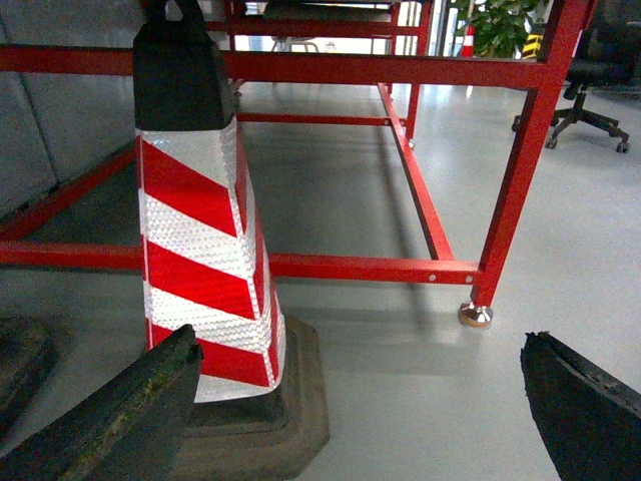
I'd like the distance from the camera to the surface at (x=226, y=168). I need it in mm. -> 485 millimetres
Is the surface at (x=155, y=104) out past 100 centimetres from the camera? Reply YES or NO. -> NO
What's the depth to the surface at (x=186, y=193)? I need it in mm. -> 487 millimetres
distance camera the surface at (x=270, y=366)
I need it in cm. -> 61.8 centimetres
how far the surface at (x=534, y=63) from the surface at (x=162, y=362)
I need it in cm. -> 70.9 centimetres
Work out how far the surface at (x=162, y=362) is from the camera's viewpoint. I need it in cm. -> 8.4 centimetres
